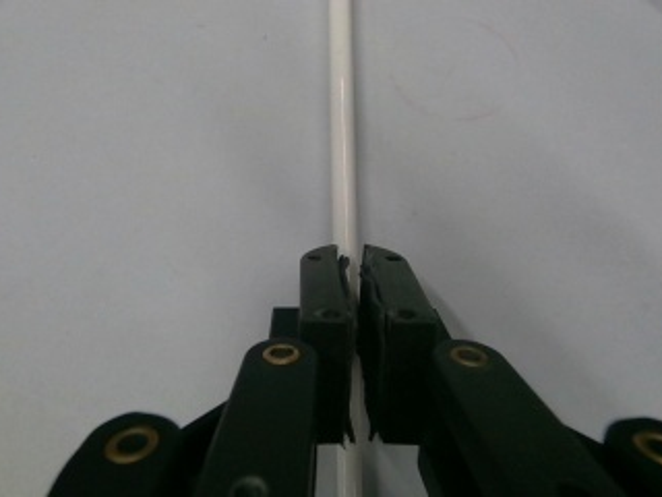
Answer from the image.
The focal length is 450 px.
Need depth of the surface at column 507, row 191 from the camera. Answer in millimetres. 126
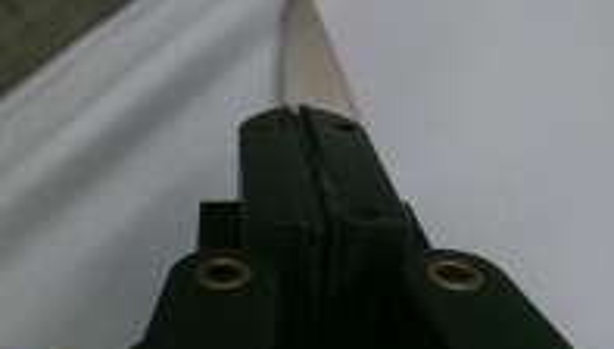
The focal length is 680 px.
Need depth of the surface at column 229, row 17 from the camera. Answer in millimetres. 159
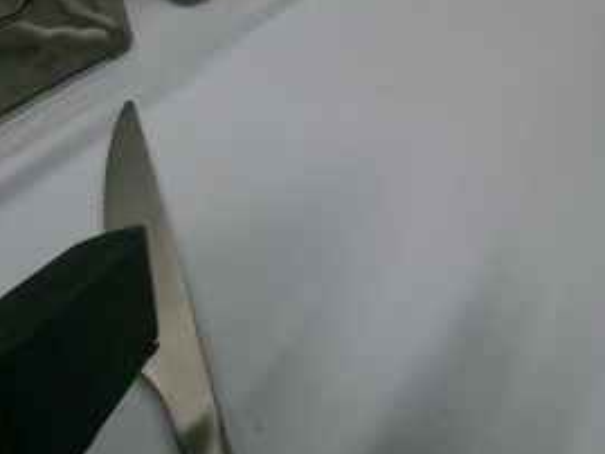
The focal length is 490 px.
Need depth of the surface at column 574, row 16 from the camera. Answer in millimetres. 234
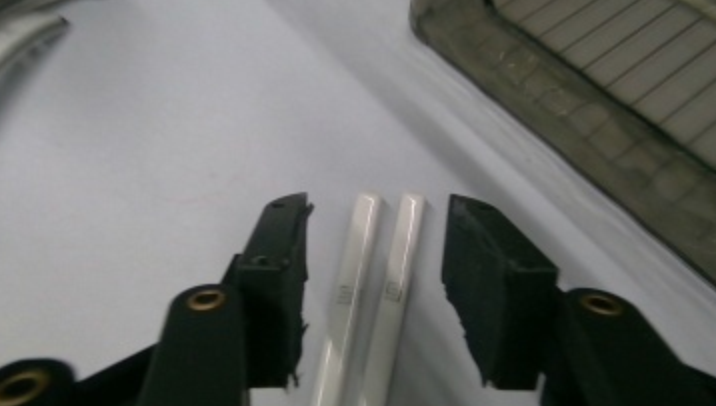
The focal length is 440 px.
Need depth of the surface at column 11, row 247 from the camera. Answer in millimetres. 135
